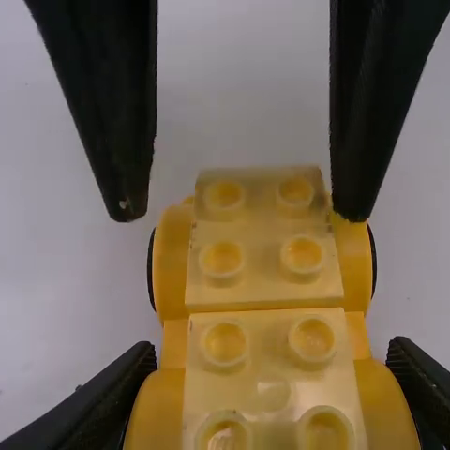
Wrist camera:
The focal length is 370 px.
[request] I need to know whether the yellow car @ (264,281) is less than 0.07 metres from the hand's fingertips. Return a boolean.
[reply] True
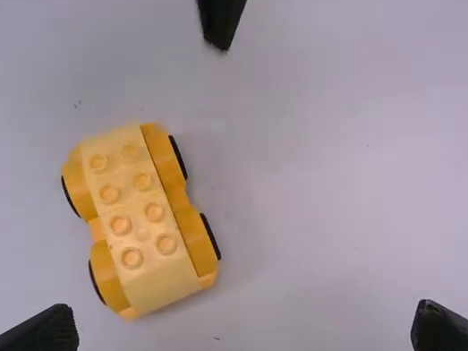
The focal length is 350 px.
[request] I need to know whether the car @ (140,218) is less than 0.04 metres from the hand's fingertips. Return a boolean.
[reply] False
